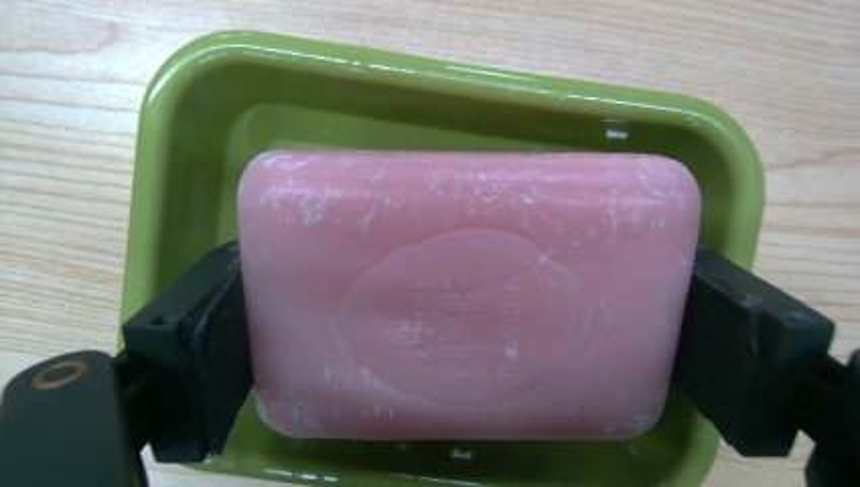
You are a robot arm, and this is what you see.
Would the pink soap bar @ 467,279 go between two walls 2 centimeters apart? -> no
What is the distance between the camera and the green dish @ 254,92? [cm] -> From the lens, the green dish @ 254,92 is about 10.0 centimeters away.
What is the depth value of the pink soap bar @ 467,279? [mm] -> The range from the camera to the pink soap bar @ 467,279 is 68 millimeters.
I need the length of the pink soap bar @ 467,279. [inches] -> At full length, the pink soap bar @ 467,279 measures close to 2.9 inches.
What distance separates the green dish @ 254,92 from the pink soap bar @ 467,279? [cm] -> The real-world distance between the green dish @ 254,92 and the pink soap bar @ 467,279 is approximately 6.9 centimeters.
